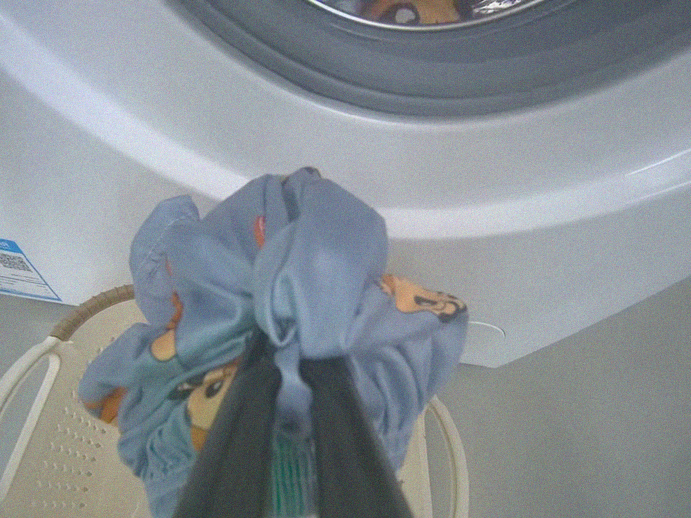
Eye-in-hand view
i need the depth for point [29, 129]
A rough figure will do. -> 16 cm
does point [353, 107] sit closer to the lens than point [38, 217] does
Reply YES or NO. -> YES
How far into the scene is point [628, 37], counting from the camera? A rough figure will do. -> 17 cm
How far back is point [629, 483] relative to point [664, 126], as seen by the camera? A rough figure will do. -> 27 cm
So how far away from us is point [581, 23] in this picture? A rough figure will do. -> 19 cm
